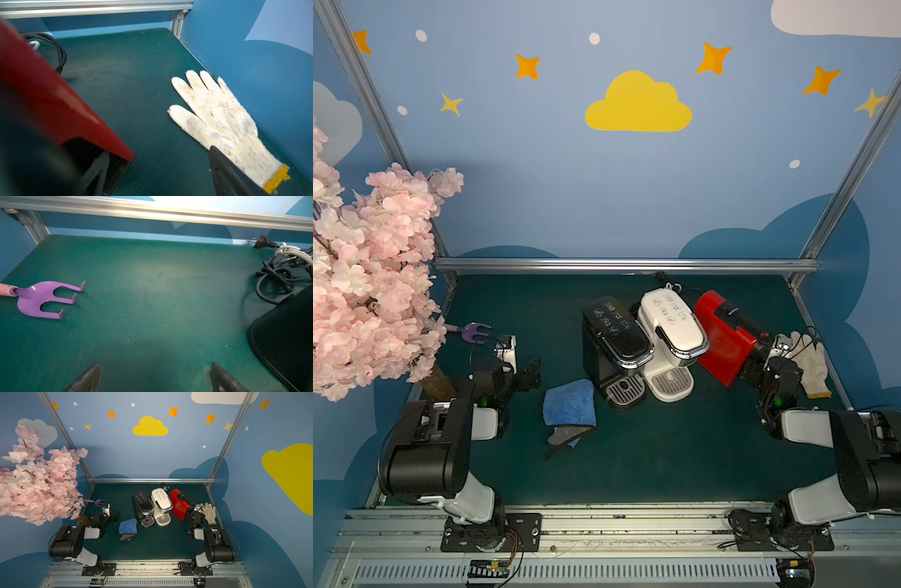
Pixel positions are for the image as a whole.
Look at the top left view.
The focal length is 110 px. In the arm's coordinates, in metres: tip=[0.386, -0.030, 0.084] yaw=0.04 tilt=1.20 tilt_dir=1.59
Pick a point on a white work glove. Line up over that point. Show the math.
White work glove: at (217, 115)
Where the gripper would land: (152, 175)
Gap right in the image ≈ 0.128 m
Gap up in the image ≈ 0.095 m
Image right, in the arm's axes = (cos(yaw), sin(yaw)) = (cos(0.04), sin(0.04)) = (0.999, 0.040)
Image up, in the arm's axes = (-sin(yaw), cos(yaw)) = (-0.040, 0.999)
Move = gap right * image right + gap up * image up = 0.128 * (0.999, 0.040) + 0.095 * (-0.040, 0.999) = (0.124, 0.100) m
New position = tip + move = (0.386, -0.030) + (0.124, 0.100) = (0.510, 0.070) m
Distance to move = sqrt(0.124^2 + 0.100^2) = 0.159 m
Already lined up (within 0.02 m)? 0.159 >= 0.02, so no
